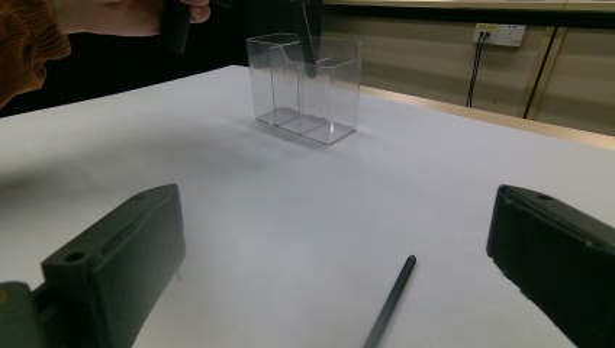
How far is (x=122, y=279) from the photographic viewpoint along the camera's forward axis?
2.39 inches

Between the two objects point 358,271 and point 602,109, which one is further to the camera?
point 602,109

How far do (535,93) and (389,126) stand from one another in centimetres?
120.2

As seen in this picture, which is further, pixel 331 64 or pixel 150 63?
pixel 150 63

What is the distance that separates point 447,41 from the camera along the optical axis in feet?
4.382

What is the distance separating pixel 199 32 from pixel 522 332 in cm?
97.9

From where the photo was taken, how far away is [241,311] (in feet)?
0.578

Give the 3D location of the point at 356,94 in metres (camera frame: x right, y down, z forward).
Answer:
(0.055, -0.087, 0.351)

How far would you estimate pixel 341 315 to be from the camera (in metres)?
0.172

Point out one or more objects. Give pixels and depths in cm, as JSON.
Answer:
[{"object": "thin black stick", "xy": [392, 300], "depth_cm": 17.7}, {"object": "organizer", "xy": [329, 102], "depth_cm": 32.0}]

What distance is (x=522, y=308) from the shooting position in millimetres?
172

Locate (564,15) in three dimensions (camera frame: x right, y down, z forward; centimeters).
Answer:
(67.9, -41.6, 82.5)

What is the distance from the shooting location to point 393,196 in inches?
10.40

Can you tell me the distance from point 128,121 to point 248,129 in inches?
6.89

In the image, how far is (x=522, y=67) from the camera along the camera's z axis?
1225 mm

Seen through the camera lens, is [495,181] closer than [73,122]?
Yes

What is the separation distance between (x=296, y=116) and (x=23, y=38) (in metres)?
0.242

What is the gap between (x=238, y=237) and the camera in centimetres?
22.8
